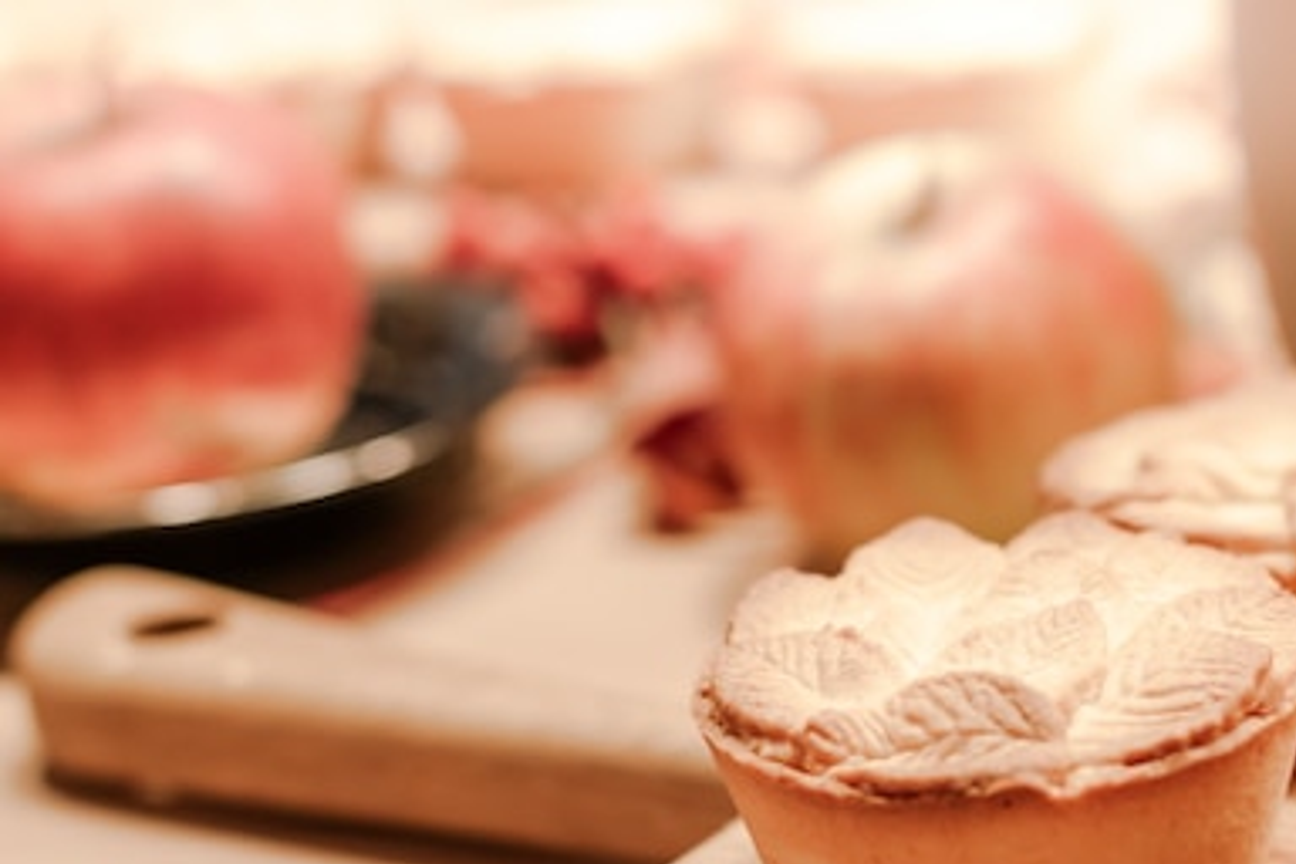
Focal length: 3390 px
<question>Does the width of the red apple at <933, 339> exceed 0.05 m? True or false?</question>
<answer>true</answer>
